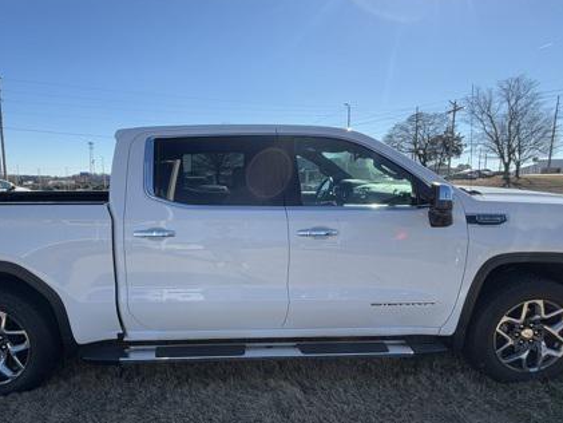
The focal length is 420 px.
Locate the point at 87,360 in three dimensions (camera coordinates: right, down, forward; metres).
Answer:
(-1.28, 0.98, 2.60)

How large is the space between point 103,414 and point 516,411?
8.82 feet

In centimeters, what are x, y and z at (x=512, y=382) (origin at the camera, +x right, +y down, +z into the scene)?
(164, 124, 320)

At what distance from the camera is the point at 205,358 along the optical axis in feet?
8.88

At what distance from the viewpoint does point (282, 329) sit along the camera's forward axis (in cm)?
292

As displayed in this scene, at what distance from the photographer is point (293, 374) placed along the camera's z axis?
3.16m

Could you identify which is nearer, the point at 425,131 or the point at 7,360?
the point at 7,360

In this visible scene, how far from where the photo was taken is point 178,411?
8.58 ft

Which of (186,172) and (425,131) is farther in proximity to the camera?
(425,131)

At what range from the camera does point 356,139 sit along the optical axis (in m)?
3.09

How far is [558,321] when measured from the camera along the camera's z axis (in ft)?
10.6

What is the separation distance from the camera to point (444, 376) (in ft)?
10.6

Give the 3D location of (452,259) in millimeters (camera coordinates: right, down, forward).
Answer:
(1134, 328, 3006)

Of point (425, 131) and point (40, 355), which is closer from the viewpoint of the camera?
point (40, 355)

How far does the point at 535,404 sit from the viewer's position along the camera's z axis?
2.97 metres

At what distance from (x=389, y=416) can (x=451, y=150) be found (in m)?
57.9

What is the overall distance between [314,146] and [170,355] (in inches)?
68.9

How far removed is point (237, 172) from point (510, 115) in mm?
61709

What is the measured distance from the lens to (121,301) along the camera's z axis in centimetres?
265

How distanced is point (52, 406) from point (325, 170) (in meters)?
2.48

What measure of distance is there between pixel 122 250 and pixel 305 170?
1.36 metres
